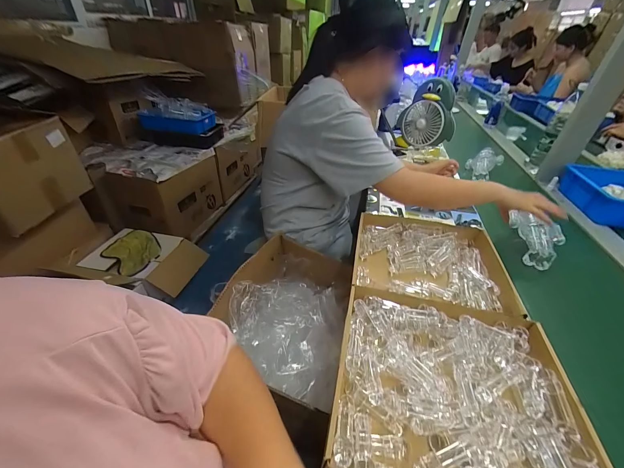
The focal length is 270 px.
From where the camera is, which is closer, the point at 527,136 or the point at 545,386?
the point at 545,386

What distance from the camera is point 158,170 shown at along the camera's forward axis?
4.894ft

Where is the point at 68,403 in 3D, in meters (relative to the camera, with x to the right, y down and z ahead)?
(-0.155, 0.108, 0.173)

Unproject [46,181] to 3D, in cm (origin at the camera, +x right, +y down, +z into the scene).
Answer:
(-103.0, -20.4, 104.7)

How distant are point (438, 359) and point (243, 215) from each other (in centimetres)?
184.2

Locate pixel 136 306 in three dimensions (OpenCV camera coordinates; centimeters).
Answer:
(-15.0, 6.2, 23.1)

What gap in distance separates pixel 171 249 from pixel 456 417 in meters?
1.479

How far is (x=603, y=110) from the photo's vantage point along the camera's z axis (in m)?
0.885

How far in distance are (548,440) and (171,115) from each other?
2.032 meters

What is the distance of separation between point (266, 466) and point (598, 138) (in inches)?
87.29

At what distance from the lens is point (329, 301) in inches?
32.94

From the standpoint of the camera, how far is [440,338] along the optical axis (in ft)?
1.519

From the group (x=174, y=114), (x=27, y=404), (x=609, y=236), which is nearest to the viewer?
(x=27, y=404)

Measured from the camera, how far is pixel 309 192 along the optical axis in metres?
0.805

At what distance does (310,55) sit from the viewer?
38.26 inches

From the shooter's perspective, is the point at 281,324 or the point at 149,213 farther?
the point at 149,213

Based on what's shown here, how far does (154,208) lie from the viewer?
149.3cm

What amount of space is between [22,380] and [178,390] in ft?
0.351

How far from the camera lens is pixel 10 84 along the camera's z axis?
1318mm

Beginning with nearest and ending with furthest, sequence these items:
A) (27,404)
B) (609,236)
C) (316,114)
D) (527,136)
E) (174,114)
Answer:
1. (27,404)
2. (316,114)
3. (609,236)
4. (174,114)
5. (527,136)

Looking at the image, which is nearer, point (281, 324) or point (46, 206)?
point (281, 324)

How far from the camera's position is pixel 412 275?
0.615 meters

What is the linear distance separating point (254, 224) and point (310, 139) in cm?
140.0
